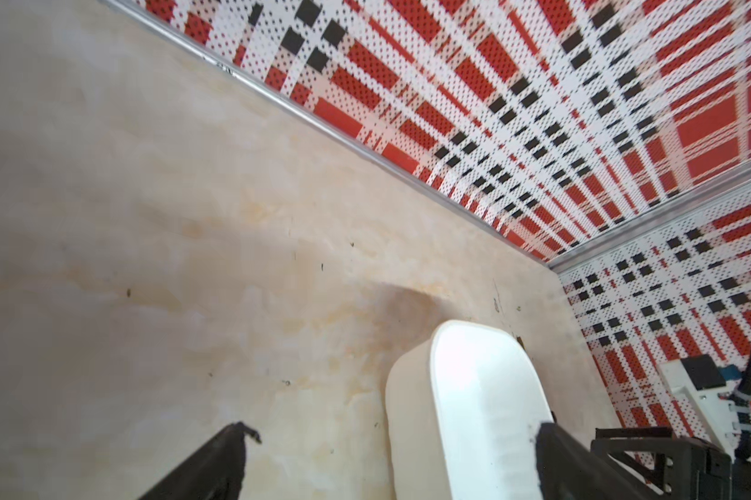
Question: How far to the left or right of where the gripper is pointing is the white bin located at (x=467, y=409) (centimetres)?
Answer: right 8.3

Question: Is the white bin located at (x=467, y=409) beyond where the jaws end up after a 10 centimeters advance along their pointing direction? (yes/no)
Answer: Yes.

